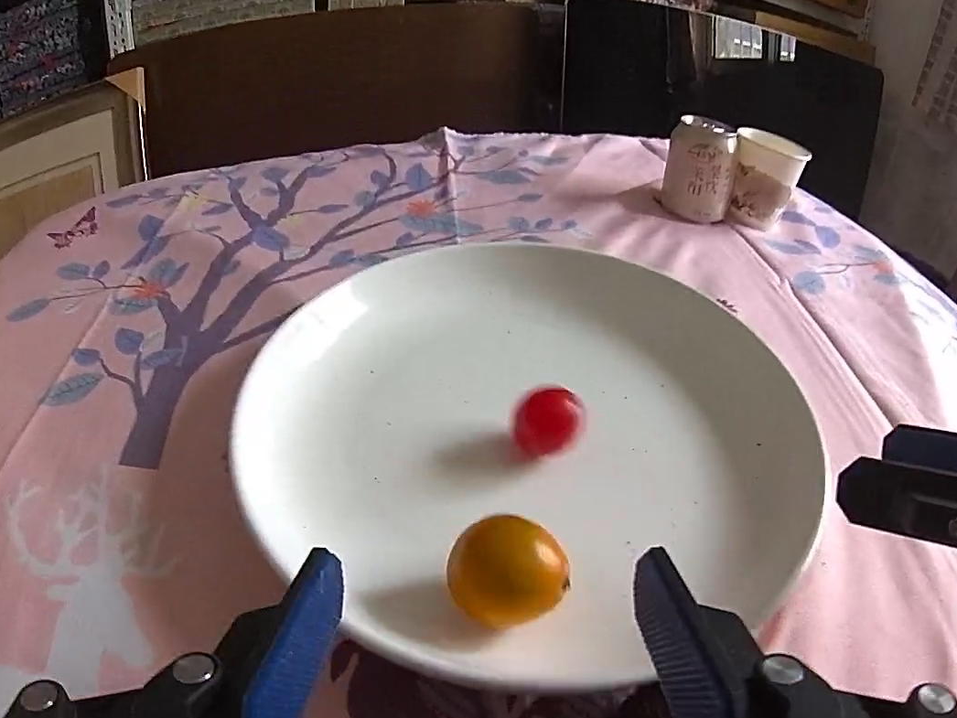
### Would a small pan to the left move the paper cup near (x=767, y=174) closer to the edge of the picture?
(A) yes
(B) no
A

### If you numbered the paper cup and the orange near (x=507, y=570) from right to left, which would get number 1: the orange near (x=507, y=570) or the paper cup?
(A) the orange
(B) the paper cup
B

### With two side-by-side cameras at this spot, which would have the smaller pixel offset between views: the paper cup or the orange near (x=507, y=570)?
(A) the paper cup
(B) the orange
A

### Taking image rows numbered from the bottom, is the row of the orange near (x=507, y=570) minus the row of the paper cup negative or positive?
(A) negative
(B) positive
A

